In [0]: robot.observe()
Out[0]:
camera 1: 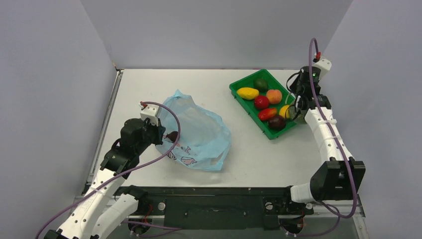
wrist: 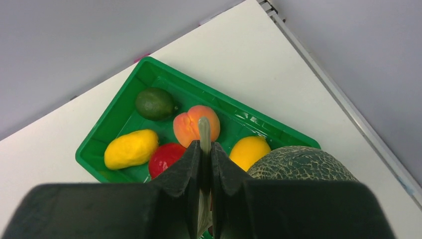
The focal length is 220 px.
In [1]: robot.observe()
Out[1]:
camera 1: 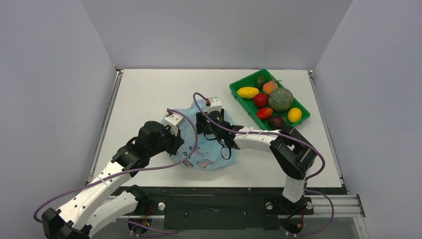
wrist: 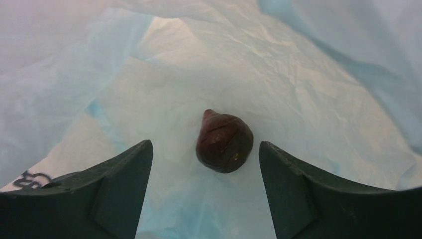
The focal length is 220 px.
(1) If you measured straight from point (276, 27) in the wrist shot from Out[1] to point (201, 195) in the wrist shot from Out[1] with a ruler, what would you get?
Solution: About 191 mm.
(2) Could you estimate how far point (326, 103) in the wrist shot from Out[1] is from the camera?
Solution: About 205 mm.
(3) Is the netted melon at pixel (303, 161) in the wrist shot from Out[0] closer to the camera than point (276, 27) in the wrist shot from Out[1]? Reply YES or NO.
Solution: YES.
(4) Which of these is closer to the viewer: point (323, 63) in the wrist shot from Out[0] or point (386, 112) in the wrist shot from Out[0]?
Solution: Point (386, 112) in the wrist shot from Out[0].
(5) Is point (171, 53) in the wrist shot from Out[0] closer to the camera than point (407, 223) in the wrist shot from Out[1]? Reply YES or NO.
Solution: NO.
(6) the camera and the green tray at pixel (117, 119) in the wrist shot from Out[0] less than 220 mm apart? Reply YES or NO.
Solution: NO.
